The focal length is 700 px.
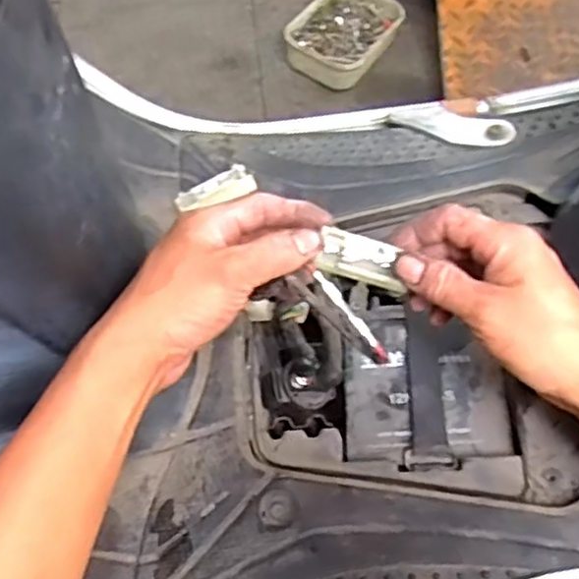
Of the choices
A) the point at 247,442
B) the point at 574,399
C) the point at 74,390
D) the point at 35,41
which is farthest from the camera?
the point at 247,442

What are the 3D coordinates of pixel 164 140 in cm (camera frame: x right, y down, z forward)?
(-10.2, -12.2, 57.2)

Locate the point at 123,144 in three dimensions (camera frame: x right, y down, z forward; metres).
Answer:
(-0.129, -0.113, 0.543)

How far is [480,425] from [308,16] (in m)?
0.749

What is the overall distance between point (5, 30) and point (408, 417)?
1.111ft

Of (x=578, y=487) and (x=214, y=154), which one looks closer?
(x=578, y=487)

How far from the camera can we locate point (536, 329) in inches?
14.37

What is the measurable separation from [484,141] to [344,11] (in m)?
0.608

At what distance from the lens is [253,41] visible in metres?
1.056

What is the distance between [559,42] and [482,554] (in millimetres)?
821

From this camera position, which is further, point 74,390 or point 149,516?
point 149,516

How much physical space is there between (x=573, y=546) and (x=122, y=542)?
0.868ft

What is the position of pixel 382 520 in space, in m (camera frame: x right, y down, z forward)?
(0.056, 0.139, 0.417)

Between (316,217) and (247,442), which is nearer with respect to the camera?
(316,217)

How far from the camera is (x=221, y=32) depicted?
1065 mm

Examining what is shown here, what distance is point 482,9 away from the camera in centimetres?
99.3

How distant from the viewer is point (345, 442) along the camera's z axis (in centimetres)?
47.8

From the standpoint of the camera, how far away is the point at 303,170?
561mm

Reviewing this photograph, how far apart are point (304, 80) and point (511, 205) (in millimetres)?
566

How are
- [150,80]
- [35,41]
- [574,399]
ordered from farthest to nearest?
[150,80] > [574,399] > [35,41]

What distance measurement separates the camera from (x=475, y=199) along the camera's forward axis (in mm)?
534

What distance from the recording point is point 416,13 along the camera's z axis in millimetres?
1160

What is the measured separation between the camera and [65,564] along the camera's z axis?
291mm
